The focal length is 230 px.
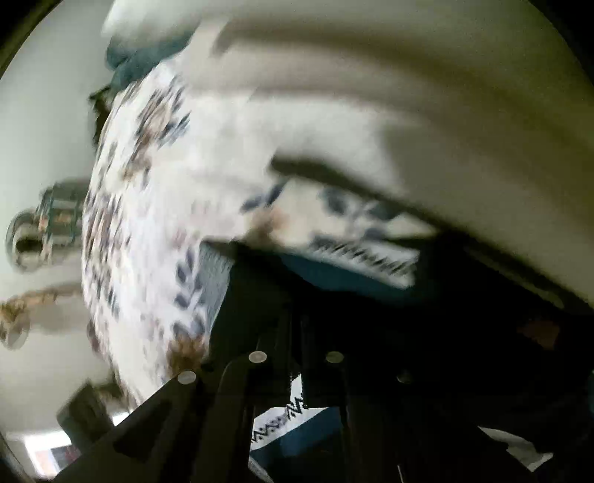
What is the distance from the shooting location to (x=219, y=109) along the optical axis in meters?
0.183

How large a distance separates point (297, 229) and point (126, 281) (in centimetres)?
29.9

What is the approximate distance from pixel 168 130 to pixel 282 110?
175 millimetres

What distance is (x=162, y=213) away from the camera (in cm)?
21.9

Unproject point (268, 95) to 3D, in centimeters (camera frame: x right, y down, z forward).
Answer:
(-2.7, -13.1, 15.8)

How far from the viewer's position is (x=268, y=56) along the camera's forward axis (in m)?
0.159

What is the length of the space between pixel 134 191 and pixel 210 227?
0.637 ft

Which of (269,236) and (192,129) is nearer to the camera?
(269,236)

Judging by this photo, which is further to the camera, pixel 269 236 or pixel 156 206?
pixel 156 206

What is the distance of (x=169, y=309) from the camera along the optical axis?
0.209 metres

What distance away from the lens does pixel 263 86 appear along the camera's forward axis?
6.33 inches

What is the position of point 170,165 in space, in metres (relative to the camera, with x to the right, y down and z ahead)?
(-0.147, -0.096, 0.214)

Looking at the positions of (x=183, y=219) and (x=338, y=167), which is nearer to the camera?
(x=338, y=167)

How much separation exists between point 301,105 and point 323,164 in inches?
2.20

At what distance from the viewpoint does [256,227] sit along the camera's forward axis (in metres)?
0.158

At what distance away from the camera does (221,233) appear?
6.86 inches

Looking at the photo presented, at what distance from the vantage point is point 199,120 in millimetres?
196

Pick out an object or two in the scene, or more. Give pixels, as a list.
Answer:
- zigzag band [281,420]
